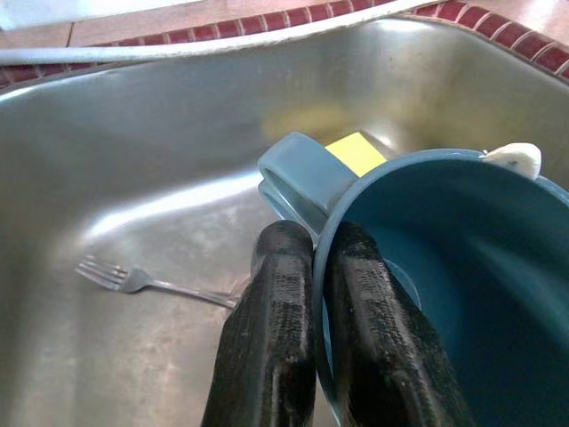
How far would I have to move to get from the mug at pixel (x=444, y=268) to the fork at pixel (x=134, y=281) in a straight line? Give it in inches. 10.6 inches
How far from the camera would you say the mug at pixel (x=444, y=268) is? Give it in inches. 4.7 inches
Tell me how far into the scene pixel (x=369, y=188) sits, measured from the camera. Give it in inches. 3.4 inches
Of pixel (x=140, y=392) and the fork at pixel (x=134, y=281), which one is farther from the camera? the fork at pixel (x=134, y=281)
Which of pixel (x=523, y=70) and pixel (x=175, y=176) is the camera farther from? pixel (x=175, y=176)
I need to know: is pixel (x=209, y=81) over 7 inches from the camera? yes
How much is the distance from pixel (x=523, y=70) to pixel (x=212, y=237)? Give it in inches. 10.8 inches
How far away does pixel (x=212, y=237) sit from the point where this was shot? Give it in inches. 13.3 inches
